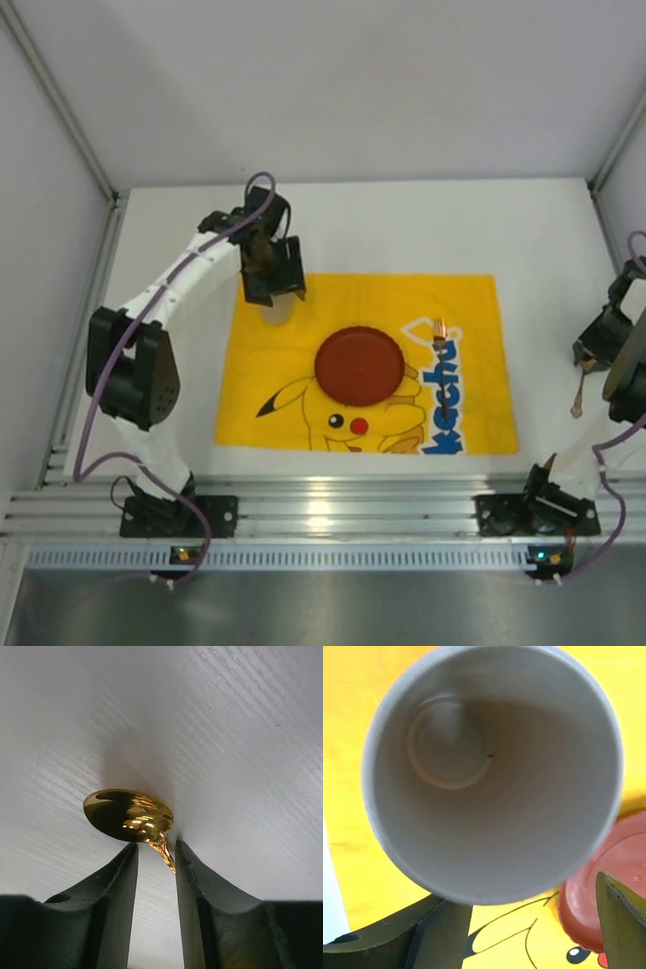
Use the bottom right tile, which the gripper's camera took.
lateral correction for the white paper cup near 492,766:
Left
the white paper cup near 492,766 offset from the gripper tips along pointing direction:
10 centimeters
